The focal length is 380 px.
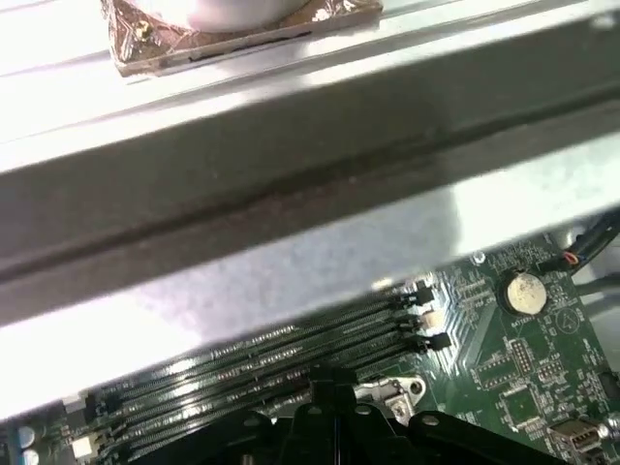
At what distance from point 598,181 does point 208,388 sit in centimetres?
16.8

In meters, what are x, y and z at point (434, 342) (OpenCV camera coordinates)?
(0.054, 0.046, 0.166)

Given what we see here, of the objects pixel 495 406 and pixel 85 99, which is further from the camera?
pixel 85 99

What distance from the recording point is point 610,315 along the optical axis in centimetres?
20.8

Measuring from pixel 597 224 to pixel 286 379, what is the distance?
0.621ft

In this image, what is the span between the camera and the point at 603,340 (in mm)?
204

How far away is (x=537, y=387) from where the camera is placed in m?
0.183

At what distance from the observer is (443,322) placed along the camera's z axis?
185 millimetres

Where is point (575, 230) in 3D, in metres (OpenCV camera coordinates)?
(0.149, -0.004, 0.212)

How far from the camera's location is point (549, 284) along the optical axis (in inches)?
7.60

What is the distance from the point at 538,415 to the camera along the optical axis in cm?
18.1

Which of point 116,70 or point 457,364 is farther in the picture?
point 116,70

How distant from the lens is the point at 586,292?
0.209 metres

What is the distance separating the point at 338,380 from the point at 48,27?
9.90 inches

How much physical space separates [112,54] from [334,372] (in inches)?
8.07

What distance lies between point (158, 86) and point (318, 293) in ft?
0.743

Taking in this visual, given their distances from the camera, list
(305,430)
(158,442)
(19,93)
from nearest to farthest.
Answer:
1. (305,430)
2. (158,442)
3. (19,93)

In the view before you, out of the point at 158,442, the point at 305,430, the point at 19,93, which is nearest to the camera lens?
the point at 305,430

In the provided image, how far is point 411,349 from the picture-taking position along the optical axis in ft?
0.585

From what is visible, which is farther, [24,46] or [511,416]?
[24,46]

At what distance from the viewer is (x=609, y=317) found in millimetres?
208

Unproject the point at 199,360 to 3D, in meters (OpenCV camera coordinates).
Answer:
(-0.050, 0.056, 0.172)

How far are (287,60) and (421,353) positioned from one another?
0.591 ft
